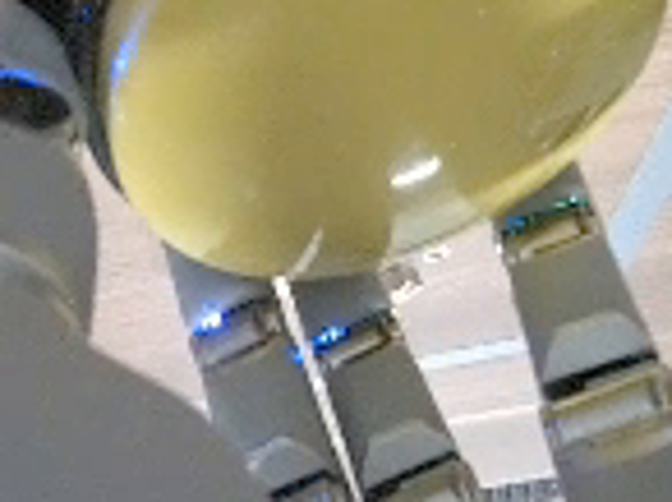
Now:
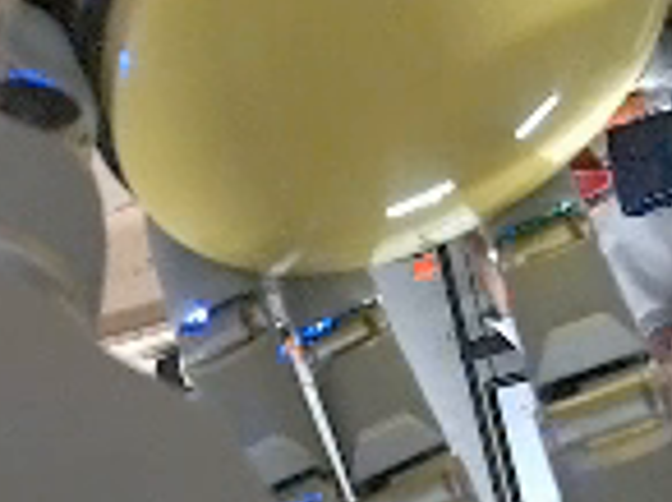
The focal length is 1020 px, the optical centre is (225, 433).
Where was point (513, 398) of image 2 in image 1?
out of view
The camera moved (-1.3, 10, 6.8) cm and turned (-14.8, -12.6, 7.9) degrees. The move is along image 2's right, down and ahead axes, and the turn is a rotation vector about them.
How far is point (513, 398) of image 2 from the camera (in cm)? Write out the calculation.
In image 1: out of view, so can't triangulate
Estimated depth: about 204.0 cm
